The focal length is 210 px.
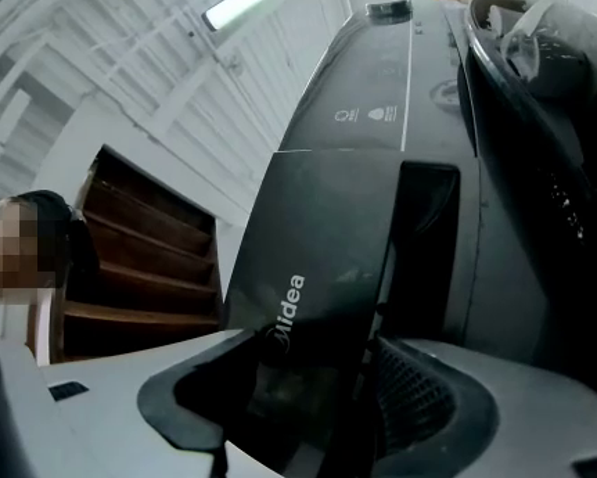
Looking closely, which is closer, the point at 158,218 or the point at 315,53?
the point at 158,218

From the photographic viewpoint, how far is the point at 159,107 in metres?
1.448

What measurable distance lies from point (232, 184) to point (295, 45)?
109.44 inches

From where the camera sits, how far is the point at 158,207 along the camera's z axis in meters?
1.661

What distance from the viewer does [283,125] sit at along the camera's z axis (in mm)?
3076

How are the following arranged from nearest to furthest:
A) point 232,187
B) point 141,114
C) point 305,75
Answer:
point 141,114 → point 232,187 → point 305,75

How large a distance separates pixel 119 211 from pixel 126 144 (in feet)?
1.535

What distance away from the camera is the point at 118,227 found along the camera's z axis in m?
1.162

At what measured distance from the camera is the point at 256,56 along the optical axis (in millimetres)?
2194

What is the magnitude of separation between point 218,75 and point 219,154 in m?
0.885

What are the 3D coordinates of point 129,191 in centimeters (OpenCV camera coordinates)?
(-133.7, -35.2, 139.6)

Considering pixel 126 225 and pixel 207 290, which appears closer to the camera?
pixel 126 225

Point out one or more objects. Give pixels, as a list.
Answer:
- machine (370, 92)

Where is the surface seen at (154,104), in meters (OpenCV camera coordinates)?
(-1.251, -1.126, 1.412)

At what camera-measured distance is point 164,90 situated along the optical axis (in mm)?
1437

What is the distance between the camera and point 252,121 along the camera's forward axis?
250.0cm

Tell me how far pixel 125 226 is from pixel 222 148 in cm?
136.5

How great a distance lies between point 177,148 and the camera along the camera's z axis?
5.001ft
